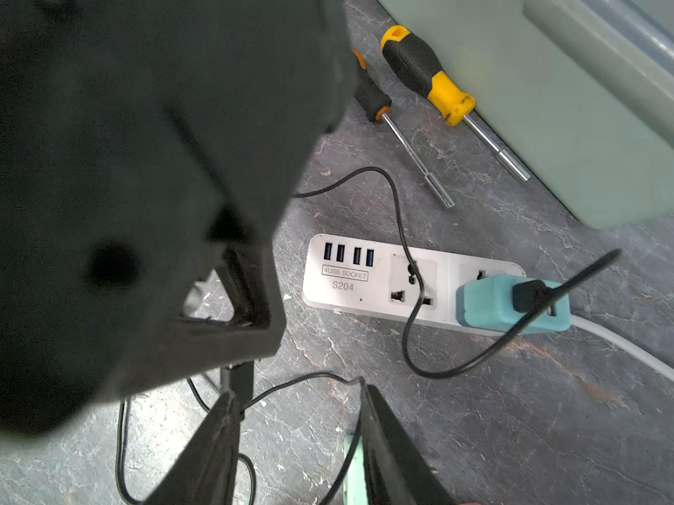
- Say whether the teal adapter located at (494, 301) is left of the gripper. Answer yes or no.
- no
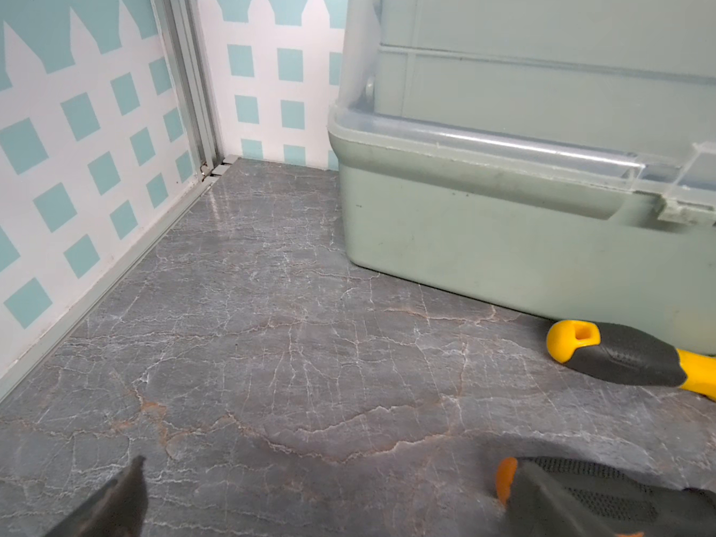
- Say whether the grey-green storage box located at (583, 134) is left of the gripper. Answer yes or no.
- no
